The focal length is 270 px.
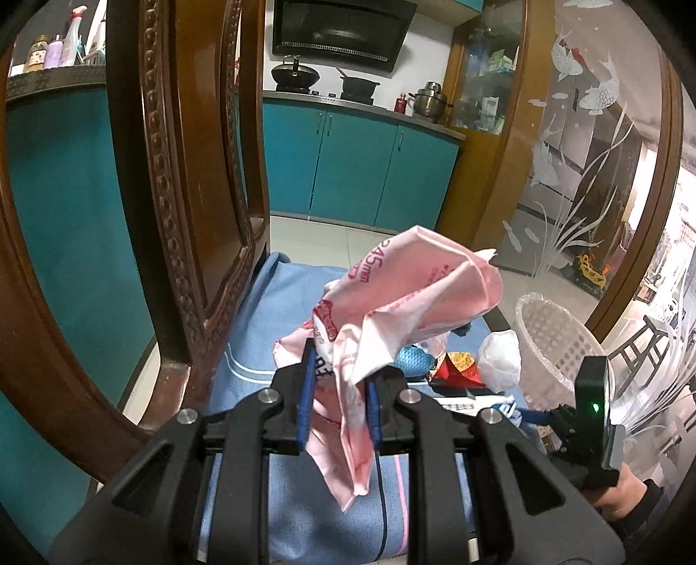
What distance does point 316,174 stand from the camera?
148.9 cm

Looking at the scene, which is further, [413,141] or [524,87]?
[413,141]

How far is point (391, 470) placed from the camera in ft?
0.673

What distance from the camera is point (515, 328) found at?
359mm

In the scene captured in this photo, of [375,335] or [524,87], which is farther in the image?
[524,87]

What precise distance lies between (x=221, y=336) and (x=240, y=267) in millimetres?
91

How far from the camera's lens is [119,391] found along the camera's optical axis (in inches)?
18.81

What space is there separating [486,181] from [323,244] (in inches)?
37.40

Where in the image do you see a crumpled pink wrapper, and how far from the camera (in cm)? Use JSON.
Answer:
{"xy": [383, 313], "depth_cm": 8.7}

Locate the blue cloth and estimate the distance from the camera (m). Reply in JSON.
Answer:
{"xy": [278, 321], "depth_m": 0.352}

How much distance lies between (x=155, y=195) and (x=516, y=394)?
17.72 inches

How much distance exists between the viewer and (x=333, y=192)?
1558 millimetres

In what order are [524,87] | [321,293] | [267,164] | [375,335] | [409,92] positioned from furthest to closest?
1. [409,92]
2. [267,164]
3. [524,87]
4. [321,293]
5. [375,335]

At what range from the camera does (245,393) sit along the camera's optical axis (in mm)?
251

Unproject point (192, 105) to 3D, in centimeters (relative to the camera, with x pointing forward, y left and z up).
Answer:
(14.8, 10.9, 13.2)

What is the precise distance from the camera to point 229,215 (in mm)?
258

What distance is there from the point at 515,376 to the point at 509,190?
41.83 inches

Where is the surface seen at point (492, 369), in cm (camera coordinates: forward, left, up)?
(26.2, -18.2, -10.5)

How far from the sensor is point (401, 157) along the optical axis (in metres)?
1.436
